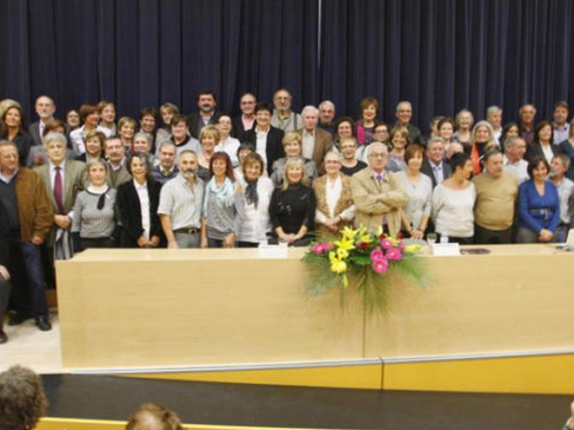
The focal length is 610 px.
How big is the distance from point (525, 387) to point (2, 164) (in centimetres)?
341

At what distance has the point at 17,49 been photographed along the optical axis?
18.6 ft

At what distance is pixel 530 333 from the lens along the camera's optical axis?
3.24 metres

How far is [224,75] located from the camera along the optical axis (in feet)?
20.2

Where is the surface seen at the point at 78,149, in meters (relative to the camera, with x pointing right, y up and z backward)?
(-1.69, 0.53, -4.92)

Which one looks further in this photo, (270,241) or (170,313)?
(270,241)

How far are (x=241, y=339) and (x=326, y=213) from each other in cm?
134

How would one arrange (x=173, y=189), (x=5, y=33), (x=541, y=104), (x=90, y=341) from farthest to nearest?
(x=541, y=104)
(x=5, y=33)
(x=173, y=189)
(x=90, y=341)

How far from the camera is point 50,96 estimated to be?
5.84m

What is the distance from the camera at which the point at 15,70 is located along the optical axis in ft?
18.7

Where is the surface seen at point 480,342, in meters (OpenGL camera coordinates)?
(1.02, -0.67, -3.22)

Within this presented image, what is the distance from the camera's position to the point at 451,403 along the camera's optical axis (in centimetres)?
305

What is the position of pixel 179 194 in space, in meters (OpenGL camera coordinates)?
(-0.70, 0.14, -3.95)

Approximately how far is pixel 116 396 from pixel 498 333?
1958 millimetres

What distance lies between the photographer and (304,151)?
4.93 metres

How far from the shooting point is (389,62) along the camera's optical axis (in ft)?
21.3

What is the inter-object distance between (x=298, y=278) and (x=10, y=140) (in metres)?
2.92

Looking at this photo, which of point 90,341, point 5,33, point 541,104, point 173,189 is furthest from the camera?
point 541,104

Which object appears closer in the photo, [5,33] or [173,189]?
[173,189]

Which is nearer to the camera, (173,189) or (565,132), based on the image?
(173,189)

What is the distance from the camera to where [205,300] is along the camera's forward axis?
9.97ft

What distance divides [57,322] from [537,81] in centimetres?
560

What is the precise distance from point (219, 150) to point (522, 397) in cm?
264
